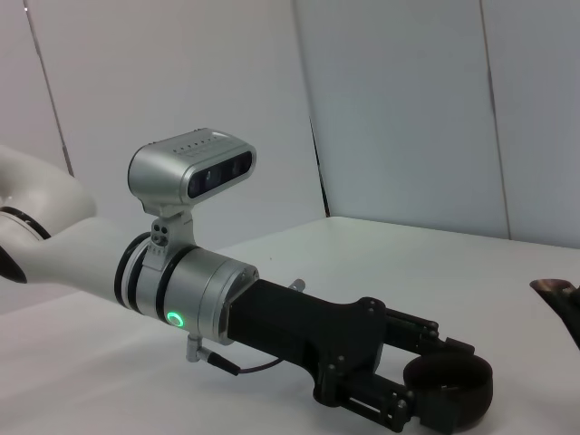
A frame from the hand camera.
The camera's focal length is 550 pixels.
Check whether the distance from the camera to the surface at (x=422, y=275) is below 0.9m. Yes.
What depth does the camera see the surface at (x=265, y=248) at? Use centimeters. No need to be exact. 87cm.
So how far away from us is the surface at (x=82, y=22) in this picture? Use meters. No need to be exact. 0.76m.
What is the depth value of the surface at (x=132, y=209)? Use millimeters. 835mm.
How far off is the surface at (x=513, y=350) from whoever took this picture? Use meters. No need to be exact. 0.43m.
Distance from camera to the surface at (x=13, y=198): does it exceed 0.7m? No.
